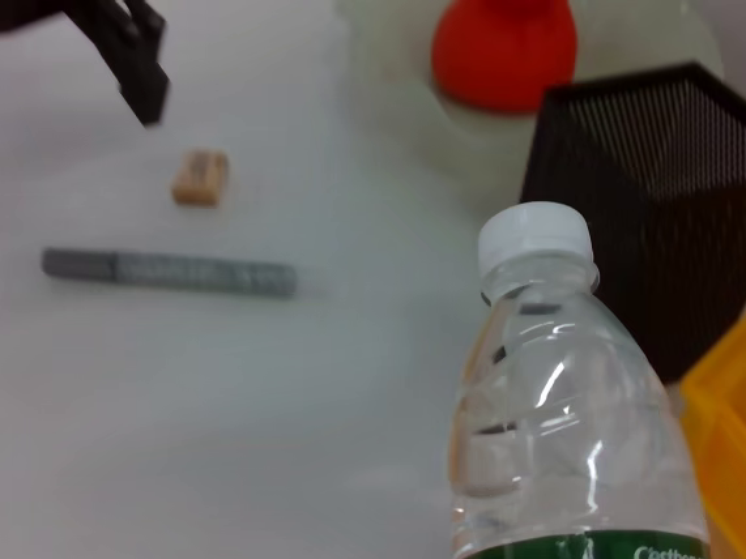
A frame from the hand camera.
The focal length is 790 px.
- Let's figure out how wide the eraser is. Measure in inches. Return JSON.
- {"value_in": 1}
